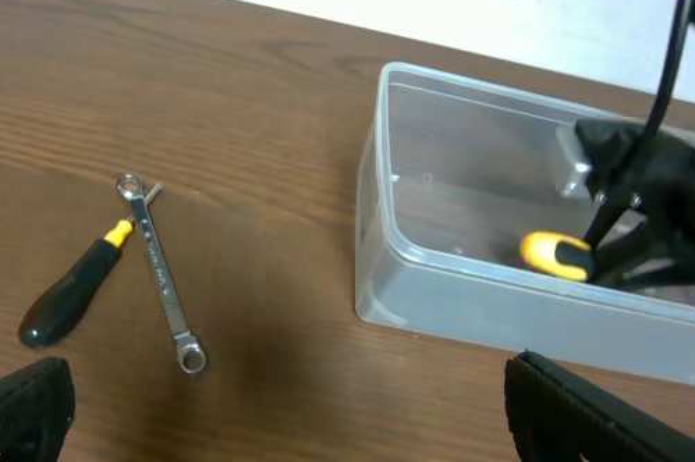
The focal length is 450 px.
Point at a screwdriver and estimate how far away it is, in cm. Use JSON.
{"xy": [55, 315], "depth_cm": 26.4}
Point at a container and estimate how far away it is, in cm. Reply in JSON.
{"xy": [457, 185], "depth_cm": 41.6}
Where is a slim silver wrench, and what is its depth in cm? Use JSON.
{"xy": [191, 352], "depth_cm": 27.6}
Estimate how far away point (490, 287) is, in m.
0.239
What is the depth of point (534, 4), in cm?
54.7
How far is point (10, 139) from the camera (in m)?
0.376
